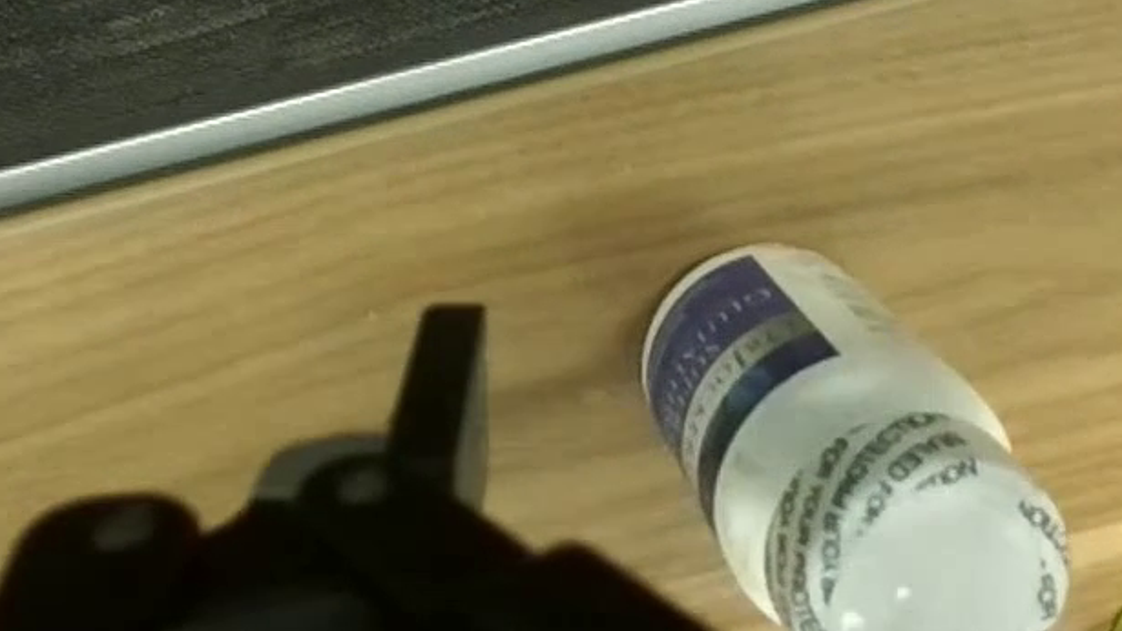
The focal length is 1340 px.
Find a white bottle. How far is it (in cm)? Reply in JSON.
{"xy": [887, 522], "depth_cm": 17.4}
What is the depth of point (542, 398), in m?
0.253
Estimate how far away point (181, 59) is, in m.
1.279
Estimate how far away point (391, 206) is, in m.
0.239
